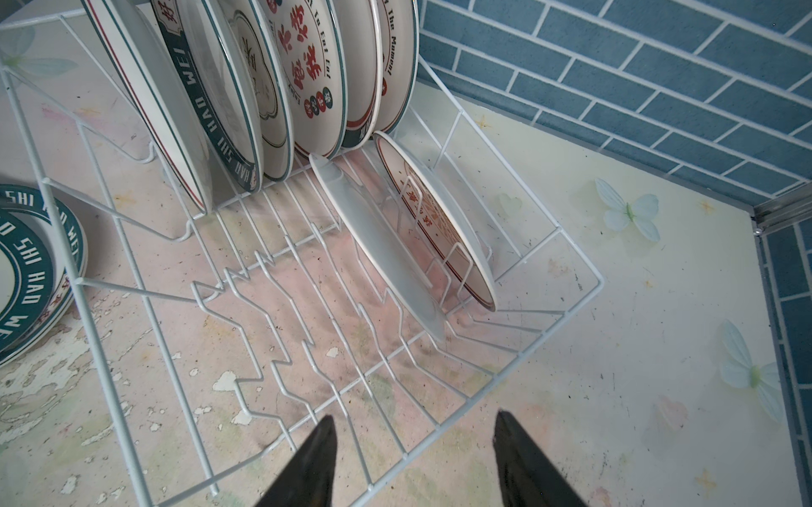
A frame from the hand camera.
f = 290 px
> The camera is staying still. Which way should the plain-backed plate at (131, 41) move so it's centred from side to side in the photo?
Right
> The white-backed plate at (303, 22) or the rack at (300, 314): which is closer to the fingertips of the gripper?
The rack
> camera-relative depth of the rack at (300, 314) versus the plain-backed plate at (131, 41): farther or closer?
Farther
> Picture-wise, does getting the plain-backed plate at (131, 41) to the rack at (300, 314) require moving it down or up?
Down
